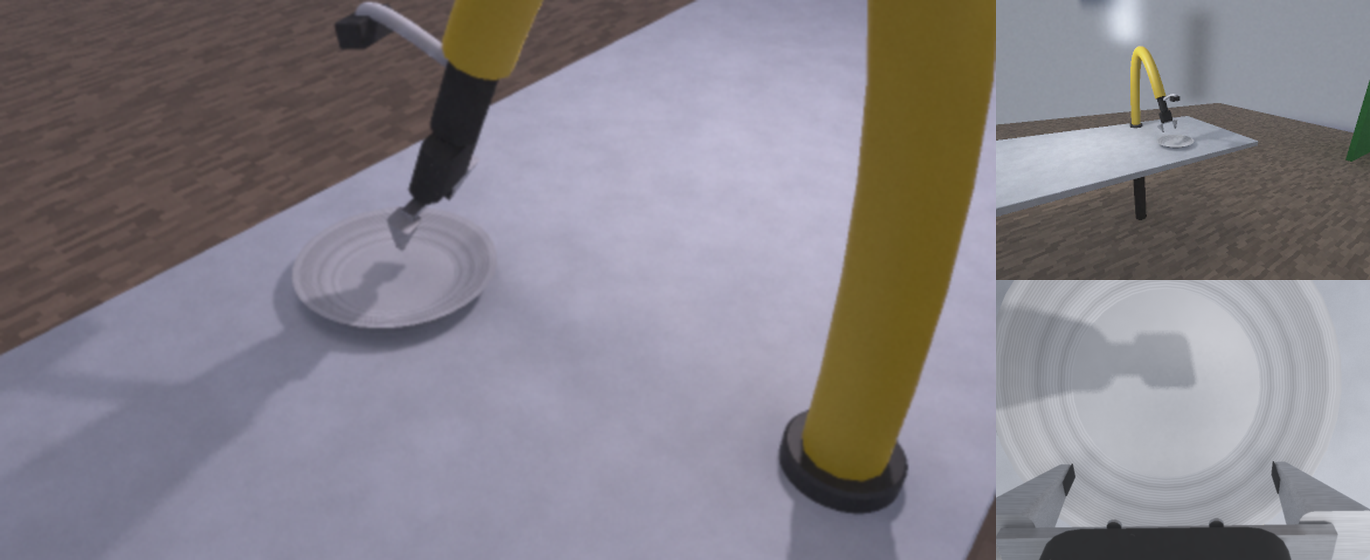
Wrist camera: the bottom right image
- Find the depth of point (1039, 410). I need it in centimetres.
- 23.5 centimetres.
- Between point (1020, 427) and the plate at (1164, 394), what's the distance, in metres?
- 0.091 metres.
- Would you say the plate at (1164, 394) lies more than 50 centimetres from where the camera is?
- Nope.
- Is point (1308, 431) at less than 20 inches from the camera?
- Yep.
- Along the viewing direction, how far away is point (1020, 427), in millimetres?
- 231 millimetres.
